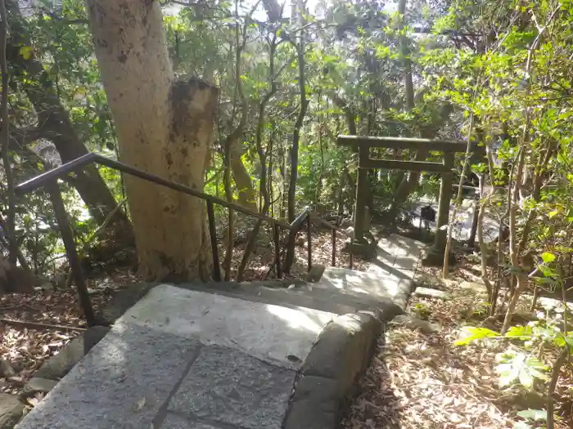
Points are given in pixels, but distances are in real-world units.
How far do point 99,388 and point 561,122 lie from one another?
2847mm

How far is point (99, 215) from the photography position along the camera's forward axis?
5.92 metres

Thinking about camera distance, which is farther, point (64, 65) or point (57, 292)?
point (64, 65)

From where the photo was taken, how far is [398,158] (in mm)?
9602

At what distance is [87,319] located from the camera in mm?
2174

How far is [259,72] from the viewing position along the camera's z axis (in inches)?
200

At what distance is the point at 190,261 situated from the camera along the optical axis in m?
3.37

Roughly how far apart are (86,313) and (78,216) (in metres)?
3.94

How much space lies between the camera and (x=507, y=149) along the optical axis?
11.1 feet

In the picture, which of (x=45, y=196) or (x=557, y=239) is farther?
(x=45, y=196)

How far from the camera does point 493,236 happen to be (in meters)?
7.94

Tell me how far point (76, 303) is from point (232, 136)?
254cm

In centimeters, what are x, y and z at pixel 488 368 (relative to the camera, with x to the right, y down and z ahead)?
(129, 98, 263)

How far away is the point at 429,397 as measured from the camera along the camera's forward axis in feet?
7.46

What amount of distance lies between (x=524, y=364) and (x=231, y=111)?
4.88m

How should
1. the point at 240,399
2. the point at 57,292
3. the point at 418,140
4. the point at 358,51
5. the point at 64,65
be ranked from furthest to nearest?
the point at 358,51 → the point at 418,140 → the point at 64,65 → the point at 57,292 → the point at 240,399

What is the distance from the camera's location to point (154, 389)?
5.86ft

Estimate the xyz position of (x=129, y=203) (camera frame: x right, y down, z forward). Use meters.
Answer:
(-1.20, -0.09, 3.15)

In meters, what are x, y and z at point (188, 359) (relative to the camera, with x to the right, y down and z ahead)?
(-0.46, 0.68, 1.95)

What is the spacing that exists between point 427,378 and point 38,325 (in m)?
2.25

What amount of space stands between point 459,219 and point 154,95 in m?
4.91

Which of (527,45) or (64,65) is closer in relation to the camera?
(527,45)

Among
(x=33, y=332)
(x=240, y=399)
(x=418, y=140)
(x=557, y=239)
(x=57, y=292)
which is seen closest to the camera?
(x=240, y=399)
